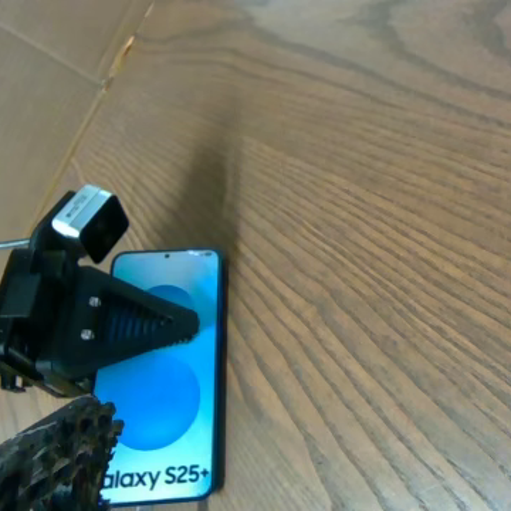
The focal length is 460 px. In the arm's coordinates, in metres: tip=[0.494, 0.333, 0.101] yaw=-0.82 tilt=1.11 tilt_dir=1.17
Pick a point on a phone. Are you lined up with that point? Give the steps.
Phone: at (162, 388)
Spot straight below the gripper: (505, 464)
Offset right in the picture ~ -0.194 m
Offset up in the picture ~ 0.052 m
Picture right, in the arm's axes = (cos(yaw), sin(yaw)) = (cos(-0.82), sin(-0.82)) = (0.682, -0.731)
Picture up, in the arm's axes = (-sin(yaw), cos(yaw)) = (0.731, 0.682)
Move = offset right * picture right + offset up * picture up = -0.194 * (0.682, -0.731) + 0.052 * (0.731, 0.682) = (-0.094, 0.177) m
Goal = tip + move = (0.494, 0.333) + (-0.094, 0.177) = (0.400, 0.510) m
Length of the move = sqrt((-0.094)**2 + 0.177**2) = 0.200 m
Lined up (within 0.02 m)? 0.200 >= 0.02, so no
